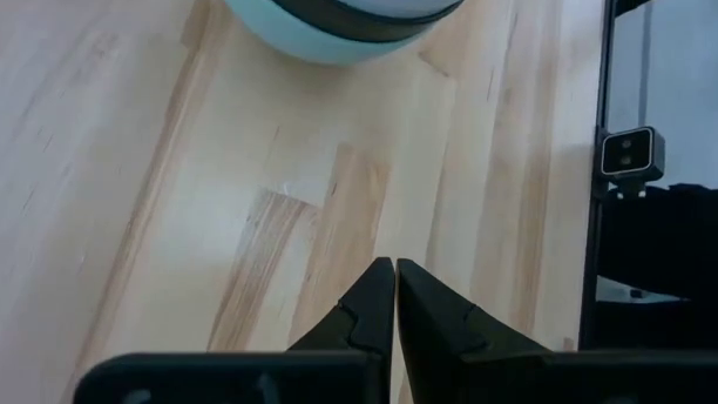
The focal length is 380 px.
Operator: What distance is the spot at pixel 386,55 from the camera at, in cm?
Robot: Approximately 28.5 centimetres
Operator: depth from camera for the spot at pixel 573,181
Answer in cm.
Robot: Approximately 37.0 centimetres
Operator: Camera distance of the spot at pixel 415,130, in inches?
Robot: Approximately 11.3 inches
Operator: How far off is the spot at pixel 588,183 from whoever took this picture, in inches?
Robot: Approximately 15.0 inches
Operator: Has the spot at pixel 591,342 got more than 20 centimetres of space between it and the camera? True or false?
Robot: True
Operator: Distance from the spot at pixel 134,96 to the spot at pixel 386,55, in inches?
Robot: Approximately 6.7 inches
